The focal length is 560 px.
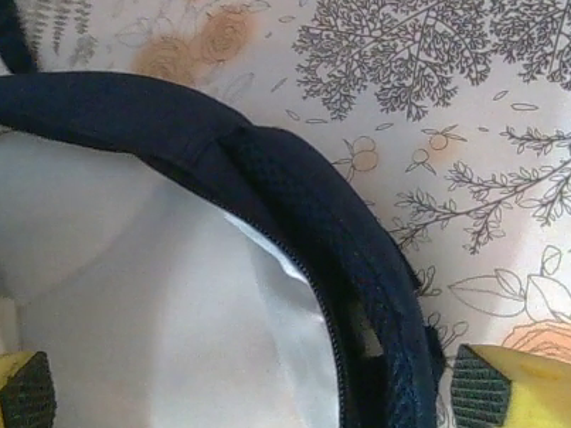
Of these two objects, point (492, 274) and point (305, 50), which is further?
point (305, 50)

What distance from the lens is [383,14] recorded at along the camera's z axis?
23.7 cm

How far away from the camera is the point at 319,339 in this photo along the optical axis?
0.716ft

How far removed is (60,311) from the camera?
276mm

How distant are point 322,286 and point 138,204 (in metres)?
0.106

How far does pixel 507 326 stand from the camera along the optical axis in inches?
8.16

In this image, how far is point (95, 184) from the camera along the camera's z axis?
0.266 m

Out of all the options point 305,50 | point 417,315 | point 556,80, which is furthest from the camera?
point 305,50

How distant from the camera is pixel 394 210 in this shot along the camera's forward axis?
0.228 metres

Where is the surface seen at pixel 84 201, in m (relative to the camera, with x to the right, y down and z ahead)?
(-0.100, -0.006, 0.269)

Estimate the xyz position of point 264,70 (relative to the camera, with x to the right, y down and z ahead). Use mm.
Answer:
(-10, -68, 259)

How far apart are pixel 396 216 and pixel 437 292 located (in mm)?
33

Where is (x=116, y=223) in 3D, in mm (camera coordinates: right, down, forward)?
(-82, 4, 264)

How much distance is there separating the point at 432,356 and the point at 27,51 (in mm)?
290

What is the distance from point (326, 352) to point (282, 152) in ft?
0.255

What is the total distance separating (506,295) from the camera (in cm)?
20.8

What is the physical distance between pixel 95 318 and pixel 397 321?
0.154m

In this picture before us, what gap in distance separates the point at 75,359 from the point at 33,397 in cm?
19.8

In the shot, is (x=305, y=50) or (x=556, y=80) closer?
(x=556, y=80)

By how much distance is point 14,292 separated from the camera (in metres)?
0.286

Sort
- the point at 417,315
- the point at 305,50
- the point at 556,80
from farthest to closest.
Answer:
the point at 305,50, the point at 556,80, the point at 417,315

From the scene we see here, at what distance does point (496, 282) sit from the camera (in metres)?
0.210

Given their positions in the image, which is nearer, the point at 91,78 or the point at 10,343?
the point at 91,78
